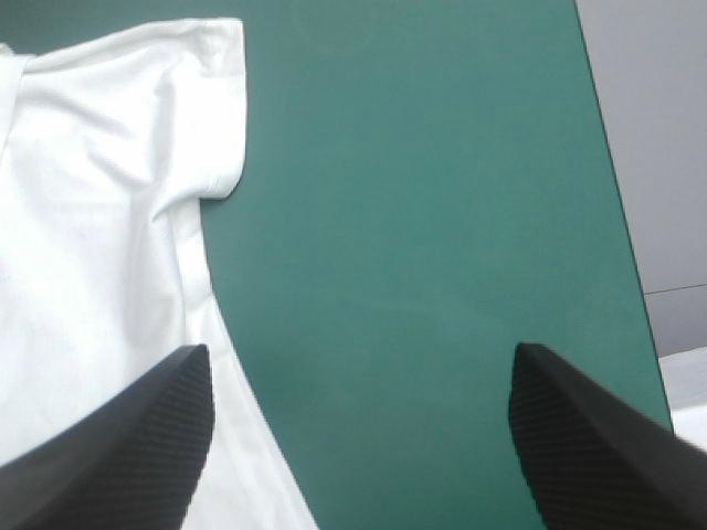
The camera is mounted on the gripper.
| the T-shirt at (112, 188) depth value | 34 cm |
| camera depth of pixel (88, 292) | 32 cm |
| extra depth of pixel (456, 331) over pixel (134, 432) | 29 cm |
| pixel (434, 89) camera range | 40 cm |
